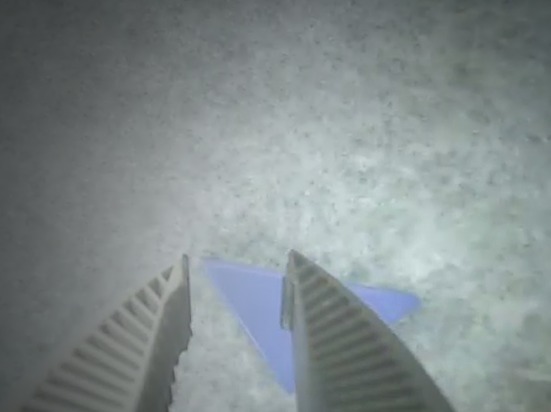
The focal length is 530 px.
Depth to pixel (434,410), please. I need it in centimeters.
8.5 cm.
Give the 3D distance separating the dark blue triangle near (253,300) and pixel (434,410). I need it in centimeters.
7.5 cm.
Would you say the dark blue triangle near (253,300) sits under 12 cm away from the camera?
No.
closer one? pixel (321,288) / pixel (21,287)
Pixel (321,288).
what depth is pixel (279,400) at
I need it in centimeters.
15.8 cm.
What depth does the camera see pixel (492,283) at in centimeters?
16.5 cm.
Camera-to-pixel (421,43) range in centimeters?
16.3 cm.
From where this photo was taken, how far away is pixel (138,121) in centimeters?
15.2 cm.
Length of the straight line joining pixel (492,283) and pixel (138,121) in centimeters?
11.7 cm.
